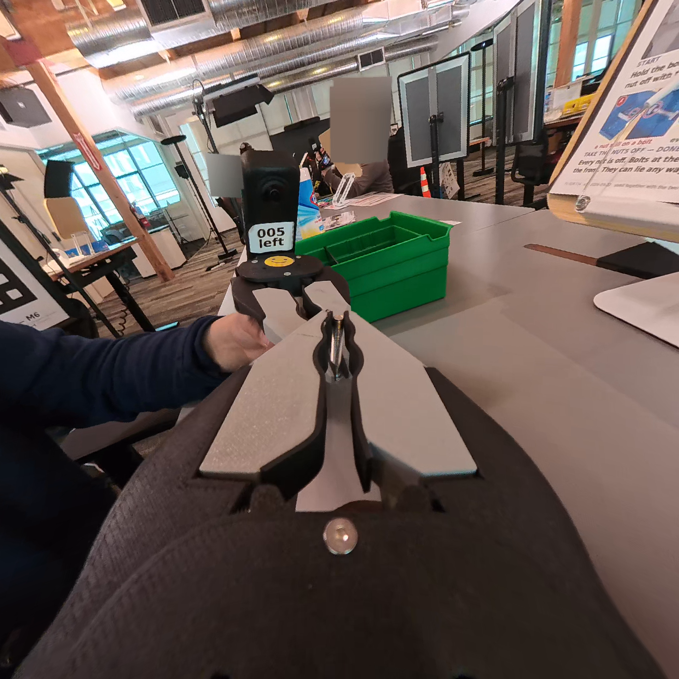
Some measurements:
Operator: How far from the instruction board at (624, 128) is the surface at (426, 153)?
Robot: 113.1 centimetres.
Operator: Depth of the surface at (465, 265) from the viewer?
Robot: 49.6 centimetres.
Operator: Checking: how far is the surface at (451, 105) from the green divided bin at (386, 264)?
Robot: 110.3 centimetres.
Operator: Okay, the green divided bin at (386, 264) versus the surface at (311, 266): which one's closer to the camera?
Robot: The surface at (311, 266).
